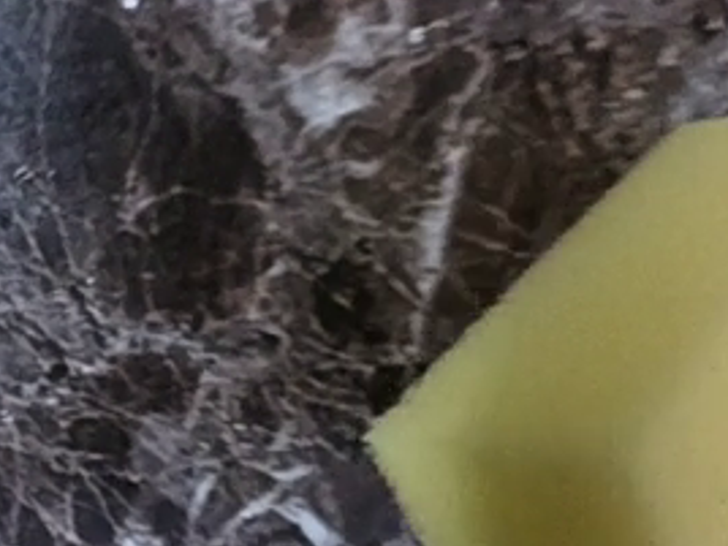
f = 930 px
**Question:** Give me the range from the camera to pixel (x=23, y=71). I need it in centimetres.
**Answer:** 11

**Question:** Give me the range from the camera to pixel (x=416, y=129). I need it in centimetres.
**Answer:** 12

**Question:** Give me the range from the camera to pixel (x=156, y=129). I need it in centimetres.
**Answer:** 11

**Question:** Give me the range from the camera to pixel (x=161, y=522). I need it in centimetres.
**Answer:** 13

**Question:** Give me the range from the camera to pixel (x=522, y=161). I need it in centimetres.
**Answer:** 12

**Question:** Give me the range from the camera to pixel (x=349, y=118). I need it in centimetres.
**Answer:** 12

